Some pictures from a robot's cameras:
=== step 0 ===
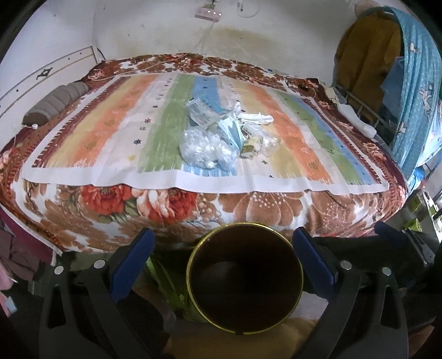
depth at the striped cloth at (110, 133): 405 mm
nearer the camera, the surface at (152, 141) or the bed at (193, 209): the bed at (193, 209)
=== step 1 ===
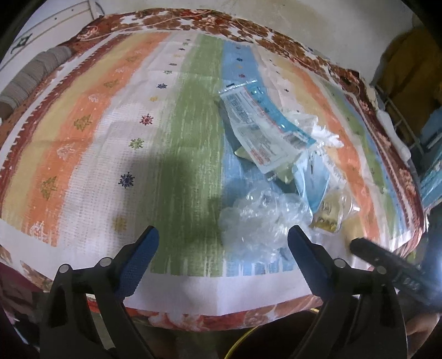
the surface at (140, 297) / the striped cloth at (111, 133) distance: 243 mm
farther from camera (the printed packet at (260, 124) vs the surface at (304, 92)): the surface at (304, 92)
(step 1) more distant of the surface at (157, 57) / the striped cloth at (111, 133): the surface at (157, 57)
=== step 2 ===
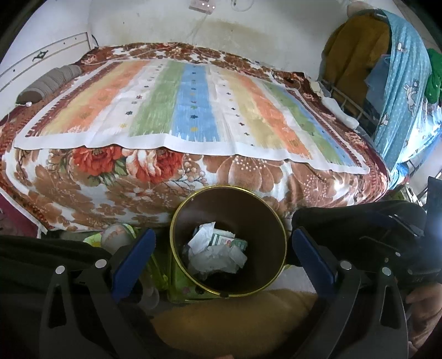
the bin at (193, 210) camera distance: 406 mm
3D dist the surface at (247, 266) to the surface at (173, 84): 707 mm
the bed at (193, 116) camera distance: 453 mm
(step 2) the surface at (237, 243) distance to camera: 466 mm
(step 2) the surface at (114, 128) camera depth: 342 mm
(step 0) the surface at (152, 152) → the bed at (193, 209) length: 180 mm
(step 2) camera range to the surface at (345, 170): 524 mm
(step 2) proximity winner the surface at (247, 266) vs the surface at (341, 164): the surface at (247, 266)
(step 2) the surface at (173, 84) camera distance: 586 mm
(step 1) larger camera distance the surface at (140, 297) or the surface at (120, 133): the surface at (120, 133)
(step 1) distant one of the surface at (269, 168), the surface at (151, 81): the surface at (151, 81)
